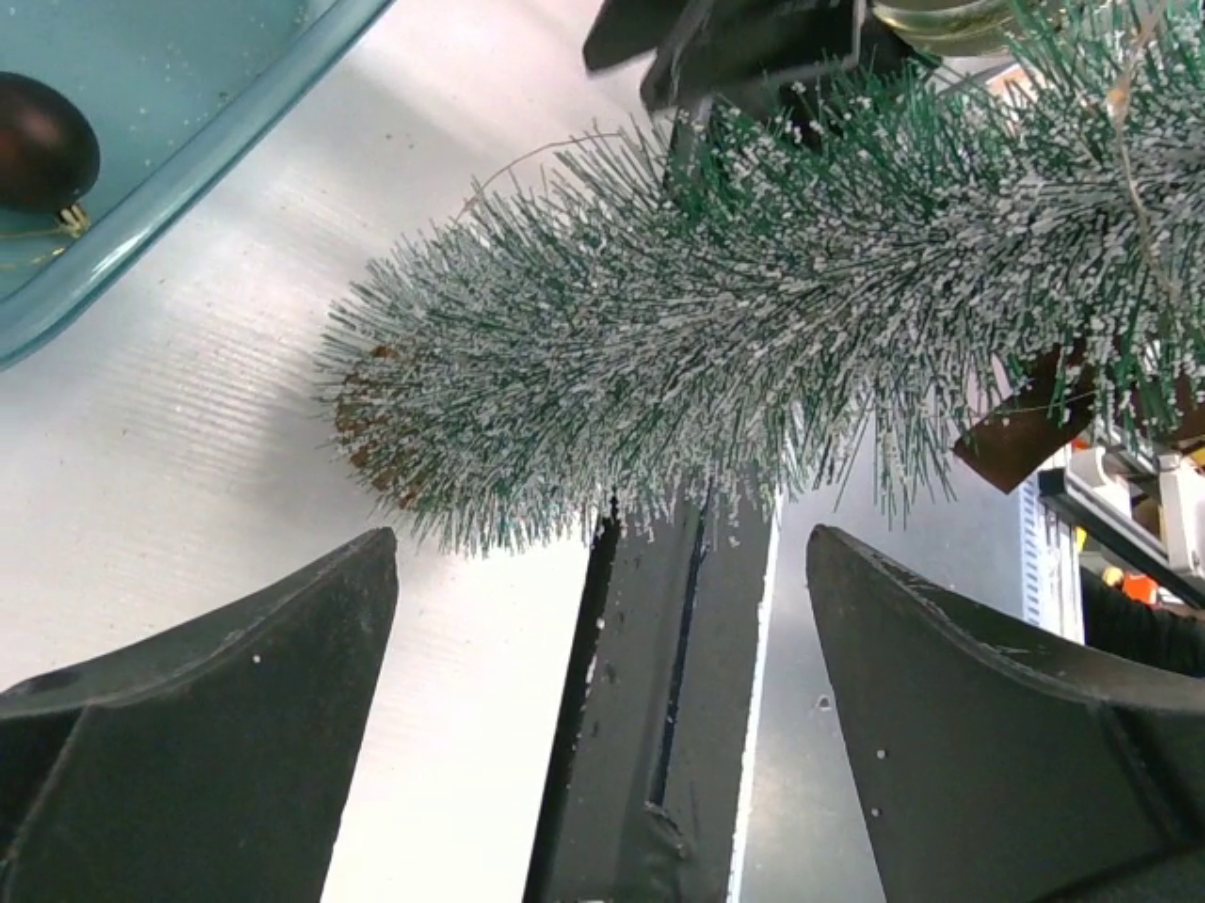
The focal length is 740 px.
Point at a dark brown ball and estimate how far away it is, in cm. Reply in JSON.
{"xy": [48, 140], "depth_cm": 25.7}
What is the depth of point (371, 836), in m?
0.308
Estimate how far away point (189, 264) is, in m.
0.316
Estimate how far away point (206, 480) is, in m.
0.301
